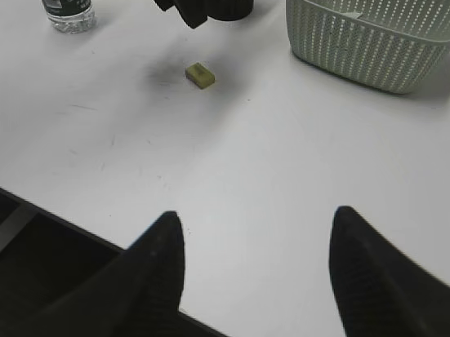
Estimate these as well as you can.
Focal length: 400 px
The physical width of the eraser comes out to 2.5 centimeters.
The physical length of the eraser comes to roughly 3.6 centimeters.
